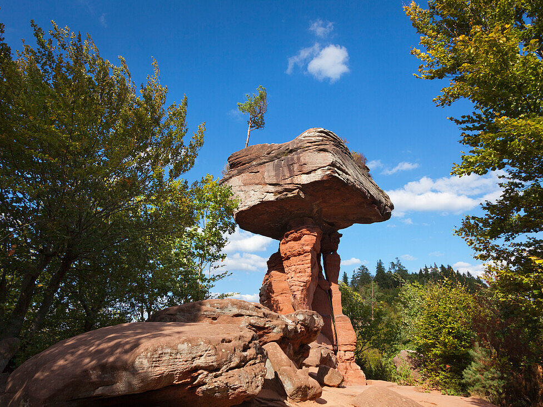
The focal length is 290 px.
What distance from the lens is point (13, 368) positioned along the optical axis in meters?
7.48

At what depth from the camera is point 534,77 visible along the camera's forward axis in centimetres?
856

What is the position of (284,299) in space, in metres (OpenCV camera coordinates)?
(0.75, 5.73, 17.46)

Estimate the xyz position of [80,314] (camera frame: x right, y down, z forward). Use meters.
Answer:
(-7.37, 4.28, 11.11)

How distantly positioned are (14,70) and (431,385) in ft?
66.3

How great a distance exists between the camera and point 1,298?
830 centimetres

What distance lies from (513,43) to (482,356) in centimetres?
1150

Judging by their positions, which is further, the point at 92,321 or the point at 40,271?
the point at 92,321

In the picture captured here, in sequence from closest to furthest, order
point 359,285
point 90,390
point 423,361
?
1. point 90,390
2. point 423,361
3. point 359,285

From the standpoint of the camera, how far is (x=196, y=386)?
4.71 metres

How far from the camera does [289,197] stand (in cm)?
1668

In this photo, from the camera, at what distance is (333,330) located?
20.0 metres

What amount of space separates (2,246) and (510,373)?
17.5 metres

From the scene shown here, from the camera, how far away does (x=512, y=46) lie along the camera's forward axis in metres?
8.26

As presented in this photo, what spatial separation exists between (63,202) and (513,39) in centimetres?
1358

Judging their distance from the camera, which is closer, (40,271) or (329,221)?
(40,271)

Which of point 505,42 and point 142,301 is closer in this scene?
point 505,42

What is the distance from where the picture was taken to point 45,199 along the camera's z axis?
8.54 meters

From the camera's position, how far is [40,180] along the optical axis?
28.5 ft

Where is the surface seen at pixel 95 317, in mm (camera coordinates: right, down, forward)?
(-6451, 4202, 10602)

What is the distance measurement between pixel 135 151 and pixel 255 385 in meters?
8.46

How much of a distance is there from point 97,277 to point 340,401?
8894 mm

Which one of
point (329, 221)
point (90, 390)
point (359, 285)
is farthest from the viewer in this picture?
point (359, 285)
